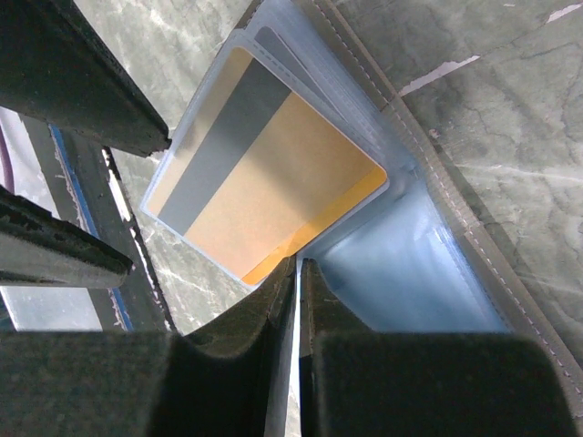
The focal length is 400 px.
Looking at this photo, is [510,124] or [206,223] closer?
[510,124]

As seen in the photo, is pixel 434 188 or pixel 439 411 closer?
pixel 439 411

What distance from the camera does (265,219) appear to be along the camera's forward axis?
139 mm

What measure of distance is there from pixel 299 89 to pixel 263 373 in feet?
0.249

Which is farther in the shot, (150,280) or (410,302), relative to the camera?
(150,280)

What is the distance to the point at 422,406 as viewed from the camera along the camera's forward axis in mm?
29

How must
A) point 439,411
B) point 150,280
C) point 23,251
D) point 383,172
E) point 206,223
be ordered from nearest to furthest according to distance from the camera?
point 439,411 < point 23,251 < point 383,172 < point 206,223 < point 150,280

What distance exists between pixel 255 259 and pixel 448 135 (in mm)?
83

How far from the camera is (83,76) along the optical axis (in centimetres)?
10.2

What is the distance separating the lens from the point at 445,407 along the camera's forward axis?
2.9 cm

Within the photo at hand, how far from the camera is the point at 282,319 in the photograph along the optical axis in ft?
0.324

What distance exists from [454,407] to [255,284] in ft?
0.449

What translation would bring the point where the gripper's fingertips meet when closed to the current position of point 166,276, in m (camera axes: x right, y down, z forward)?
(-0.079, 0.017, 0.097)

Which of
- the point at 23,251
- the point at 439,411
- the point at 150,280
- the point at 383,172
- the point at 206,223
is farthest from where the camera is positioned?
the point at 150,280

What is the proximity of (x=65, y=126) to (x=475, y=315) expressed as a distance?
0.131 m

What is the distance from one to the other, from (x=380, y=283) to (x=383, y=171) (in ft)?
0.130

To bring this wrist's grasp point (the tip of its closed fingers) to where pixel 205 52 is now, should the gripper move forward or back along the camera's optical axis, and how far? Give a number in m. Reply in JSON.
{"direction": "forward", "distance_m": 0.018}

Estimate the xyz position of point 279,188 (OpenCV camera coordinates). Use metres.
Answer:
(-0.004, -0.010, 0.128)

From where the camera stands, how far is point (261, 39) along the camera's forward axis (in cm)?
11.3

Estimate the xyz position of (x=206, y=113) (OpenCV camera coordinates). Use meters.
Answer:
(-0.026, -0.033, 0.124)

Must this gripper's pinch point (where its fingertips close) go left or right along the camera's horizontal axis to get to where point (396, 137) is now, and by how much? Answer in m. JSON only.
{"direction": "right", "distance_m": 0.029}

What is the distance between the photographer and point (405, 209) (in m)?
0.119

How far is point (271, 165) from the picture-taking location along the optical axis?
124mm

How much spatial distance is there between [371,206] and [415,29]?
2.02 inches

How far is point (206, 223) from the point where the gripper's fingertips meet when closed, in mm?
38

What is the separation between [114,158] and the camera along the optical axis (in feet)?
0.834

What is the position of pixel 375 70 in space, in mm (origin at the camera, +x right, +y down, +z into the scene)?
(25, -44, 117)
